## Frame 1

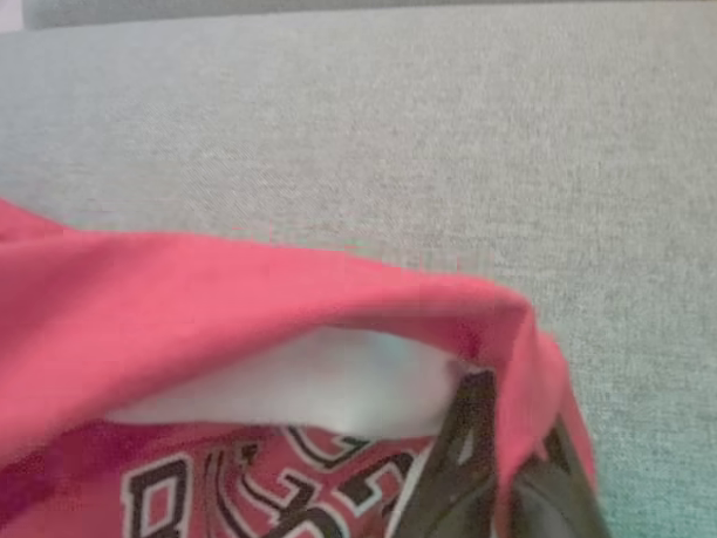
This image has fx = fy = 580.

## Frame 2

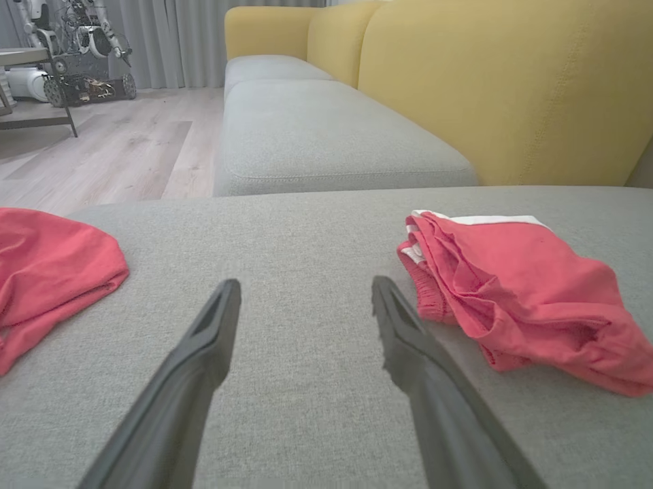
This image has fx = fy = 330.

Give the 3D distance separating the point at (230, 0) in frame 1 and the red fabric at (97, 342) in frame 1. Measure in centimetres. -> 45.4
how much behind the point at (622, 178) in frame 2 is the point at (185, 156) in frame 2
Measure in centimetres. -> 91.1
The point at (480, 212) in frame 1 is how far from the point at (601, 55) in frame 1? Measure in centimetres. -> 10.4
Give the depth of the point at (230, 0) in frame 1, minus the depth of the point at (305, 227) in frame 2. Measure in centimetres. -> 10.1
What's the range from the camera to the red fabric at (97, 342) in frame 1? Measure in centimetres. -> 9.0
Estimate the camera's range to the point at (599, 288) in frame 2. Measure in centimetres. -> 24.6
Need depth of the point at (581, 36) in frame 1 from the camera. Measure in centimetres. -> 24.1
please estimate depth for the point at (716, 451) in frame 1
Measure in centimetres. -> 11.1
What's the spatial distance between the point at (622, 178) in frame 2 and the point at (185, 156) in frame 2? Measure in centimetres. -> 167.5
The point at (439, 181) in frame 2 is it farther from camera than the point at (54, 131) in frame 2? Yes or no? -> no
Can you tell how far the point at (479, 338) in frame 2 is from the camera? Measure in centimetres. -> 19.4
